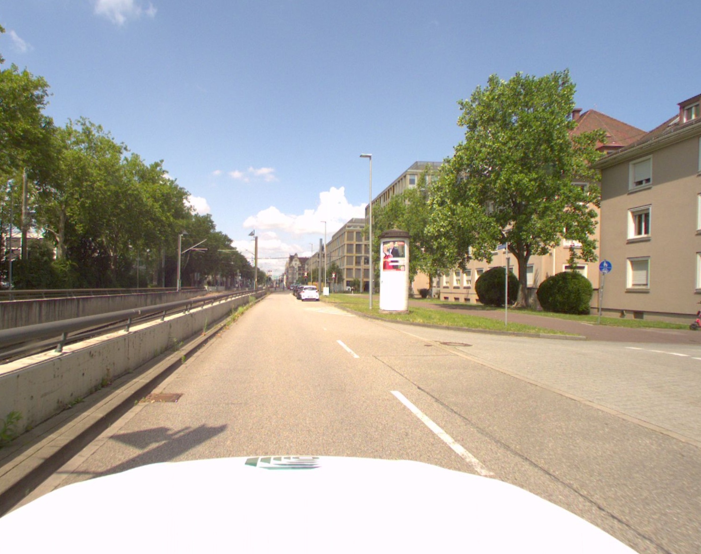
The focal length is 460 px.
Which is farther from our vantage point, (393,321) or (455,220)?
(455,220)

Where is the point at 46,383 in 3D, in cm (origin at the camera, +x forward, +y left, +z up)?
(426, 316, -109)

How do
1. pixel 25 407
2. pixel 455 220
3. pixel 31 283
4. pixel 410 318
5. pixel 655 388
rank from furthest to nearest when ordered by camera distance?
pixel 31 283, pixel 455 220, pixel 410 318, pixel 655 388, pixel 25 407

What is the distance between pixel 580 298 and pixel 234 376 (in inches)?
1211

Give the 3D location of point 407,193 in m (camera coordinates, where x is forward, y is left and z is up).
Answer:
(52.37, -5.73, 9.01)

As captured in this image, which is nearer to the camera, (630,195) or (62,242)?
(630,195)

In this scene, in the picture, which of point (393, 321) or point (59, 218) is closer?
point (393, 321)

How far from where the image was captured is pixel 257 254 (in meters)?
49.0

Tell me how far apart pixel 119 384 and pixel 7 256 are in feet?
114

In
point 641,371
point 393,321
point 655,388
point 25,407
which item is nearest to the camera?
point 25,407

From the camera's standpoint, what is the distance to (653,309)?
29.5 meters

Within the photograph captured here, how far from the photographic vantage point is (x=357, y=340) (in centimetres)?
1337

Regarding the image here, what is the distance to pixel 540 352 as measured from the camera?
1211 centimetres

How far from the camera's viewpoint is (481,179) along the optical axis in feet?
105

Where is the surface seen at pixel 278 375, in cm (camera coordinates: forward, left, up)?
(799, 133, -172)

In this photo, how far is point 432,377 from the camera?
8.12 metres

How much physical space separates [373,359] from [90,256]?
49.0 m

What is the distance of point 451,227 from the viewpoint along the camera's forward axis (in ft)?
103

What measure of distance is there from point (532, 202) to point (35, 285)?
38425mm

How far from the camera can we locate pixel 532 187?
28995 mm

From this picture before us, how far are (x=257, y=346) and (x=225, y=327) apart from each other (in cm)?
528

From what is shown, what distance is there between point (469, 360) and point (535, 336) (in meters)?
7.76

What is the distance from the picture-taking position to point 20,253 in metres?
33.9
